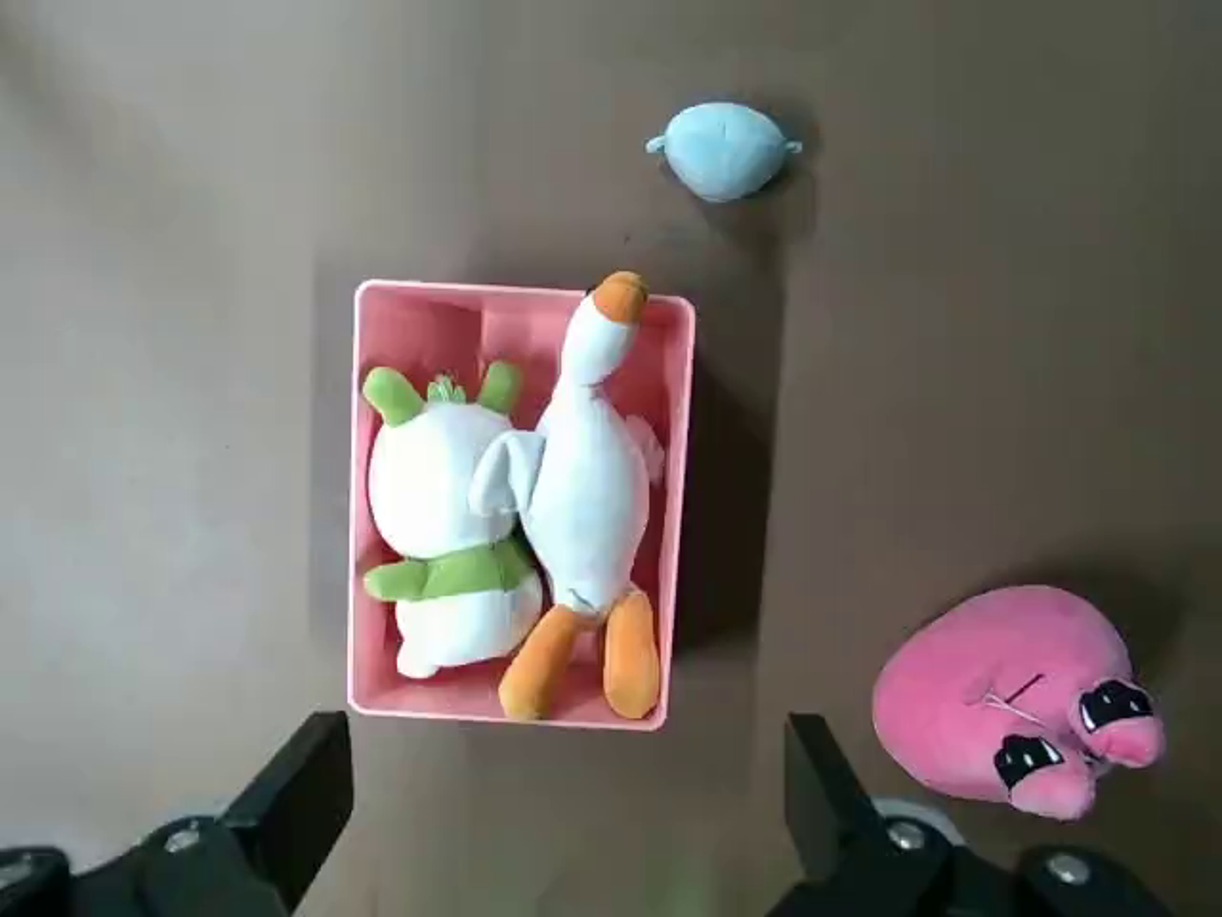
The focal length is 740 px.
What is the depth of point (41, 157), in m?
0.61
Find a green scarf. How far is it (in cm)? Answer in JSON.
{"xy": [499, 564], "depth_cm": 55.0}
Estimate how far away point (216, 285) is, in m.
0.62
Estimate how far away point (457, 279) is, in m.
0.61
